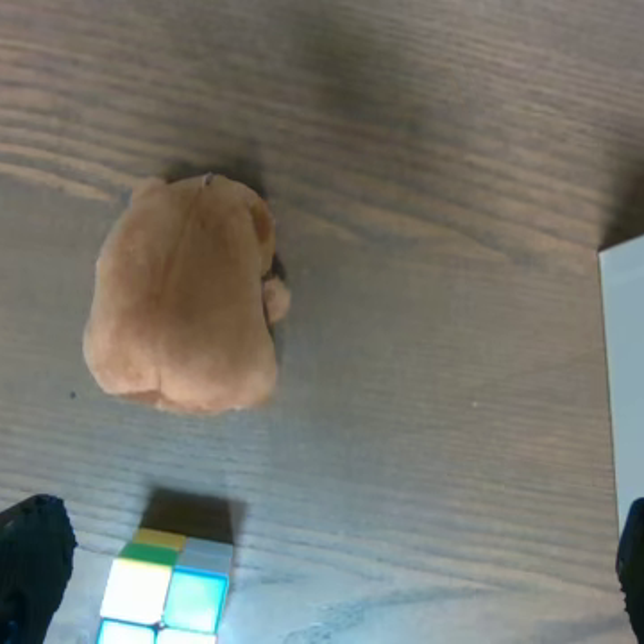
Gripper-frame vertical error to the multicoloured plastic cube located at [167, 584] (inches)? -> 5.6 inches down
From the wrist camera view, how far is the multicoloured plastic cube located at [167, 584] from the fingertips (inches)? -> 7.5 inches
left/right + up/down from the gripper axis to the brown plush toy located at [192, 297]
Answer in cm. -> 5.7 centimetres left, then 2.0 centimetres down
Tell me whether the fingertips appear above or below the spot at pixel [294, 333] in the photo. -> below
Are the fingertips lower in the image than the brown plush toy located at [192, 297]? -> yes
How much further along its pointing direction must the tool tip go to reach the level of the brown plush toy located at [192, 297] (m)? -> 0.140 metres
